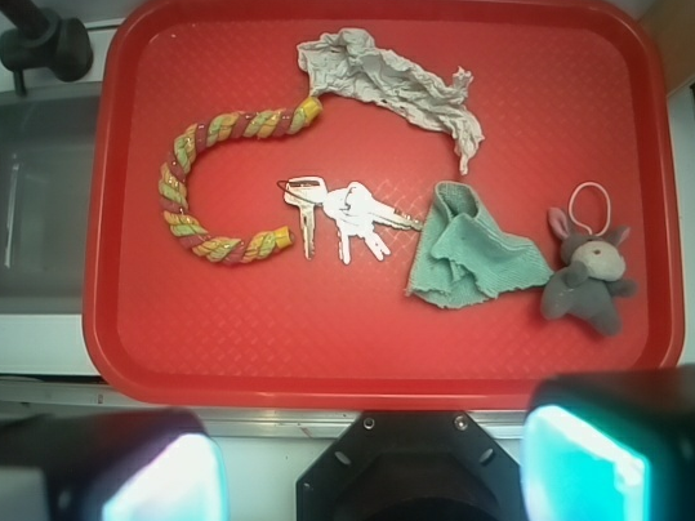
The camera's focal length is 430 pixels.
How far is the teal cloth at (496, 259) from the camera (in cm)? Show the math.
True size ≈ 9.0 cm
Edge pixels: (421, 236), (550, 277)
Apparent size = sqrt((550 - 421)^2 + (277 - 236)^2) = 135 px
Distance from the camera = focal length * true size / apparent size = 430 * 9.0 / 135 = 28.7 cm
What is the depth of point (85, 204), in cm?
30.2
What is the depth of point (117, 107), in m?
0.295
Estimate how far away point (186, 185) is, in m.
0.298
